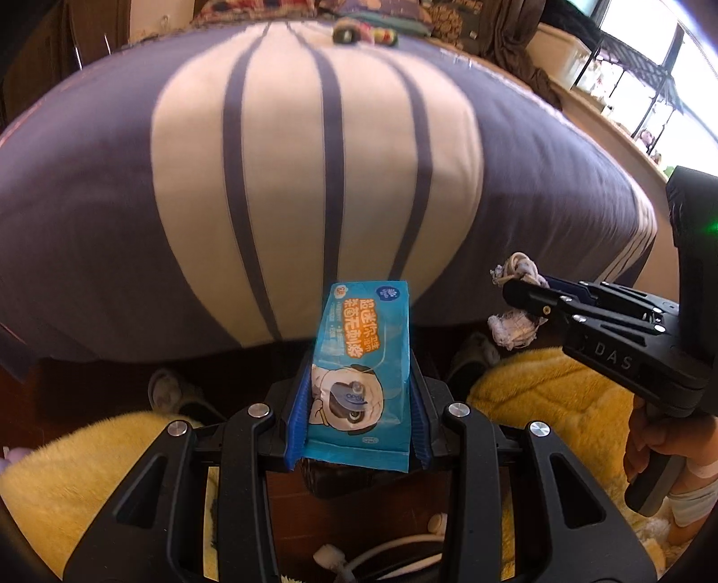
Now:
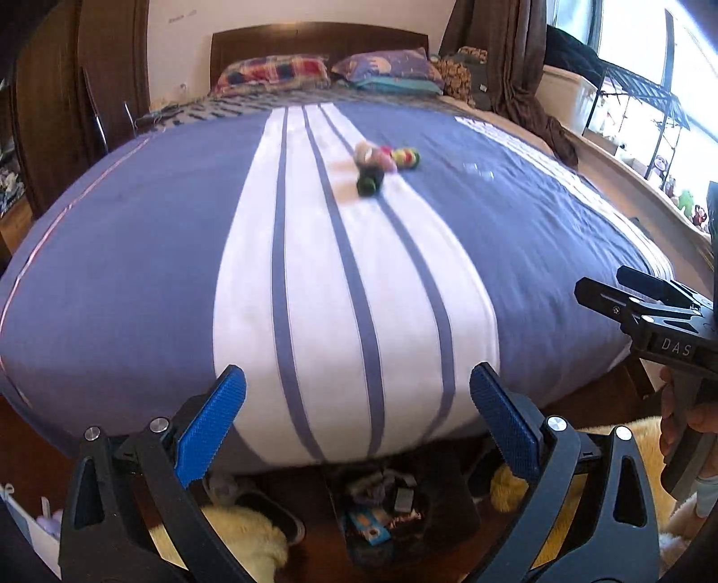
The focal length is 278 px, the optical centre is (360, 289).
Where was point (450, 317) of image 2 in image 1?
[424, 96]
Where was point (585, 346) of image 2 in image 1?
[574, 205]
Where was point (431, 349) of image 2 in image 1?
[402, 114]
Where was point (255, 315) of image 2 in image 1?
[212, 77]
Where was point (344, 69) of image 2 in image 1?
[332, 4]
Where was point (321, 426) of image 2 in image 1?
[259, 195]
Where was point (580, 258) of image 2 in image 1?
[560, 132]
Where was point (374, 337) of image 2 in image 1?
[337, 89]
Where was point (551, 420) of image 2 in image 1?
on the gripper
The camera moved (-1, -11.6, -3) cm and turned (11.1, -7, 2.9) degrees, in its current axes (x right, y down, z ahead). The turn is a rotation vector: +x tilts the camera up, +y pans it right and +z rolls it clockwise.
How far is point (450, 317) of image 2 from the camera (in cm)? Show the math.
Same point in image 1: (424, 96)
Lens distortion: too large to triangulate
Depth by eye ≈ 18.7 cm
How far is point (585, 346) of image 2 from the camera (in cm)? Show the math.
Same point in image 1: (574, 205)
Lens distortion: too large to triangulate
Depth by eye ≈ 21.6 cm
